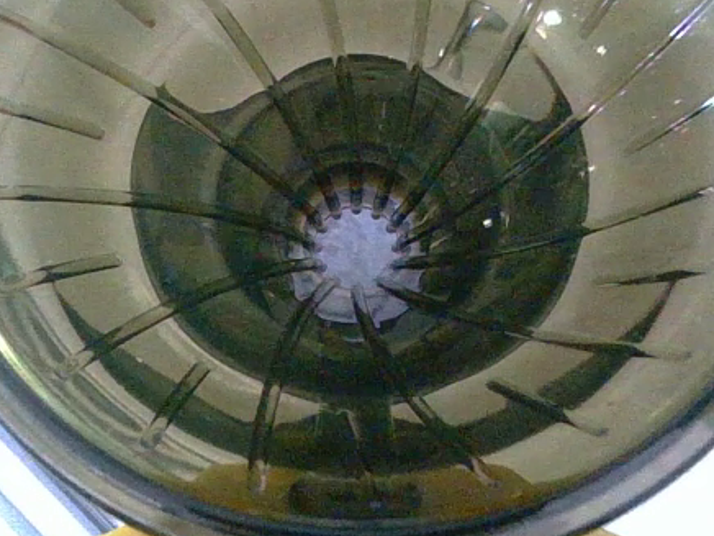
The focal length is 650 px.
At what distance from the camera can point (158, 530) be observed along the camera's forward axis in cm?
6.4

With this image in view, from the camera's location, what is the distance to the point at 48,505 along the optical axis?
23.9 centimetres

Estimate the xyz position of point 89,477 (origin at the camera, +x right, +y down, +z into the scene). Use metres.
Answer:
(-0.028, 0.022, 0.066)

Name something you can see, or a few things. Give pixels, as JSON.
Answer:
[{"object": "dripper", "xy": [357, 253]}]

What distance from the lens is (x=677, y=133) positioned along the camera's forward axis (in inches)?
4.23

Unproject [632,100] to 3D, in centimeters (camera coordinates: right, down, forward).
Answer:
(5.0, -3.0, 11.6)

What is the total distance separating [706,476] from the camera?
0.778ft

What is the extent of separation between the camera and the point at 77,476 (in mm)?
66

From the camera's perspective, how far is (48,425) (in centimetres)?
6.9

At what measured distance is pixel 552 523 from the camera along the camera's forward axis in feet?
0.21

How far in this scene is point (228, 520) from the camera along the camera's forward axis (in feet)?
0.21
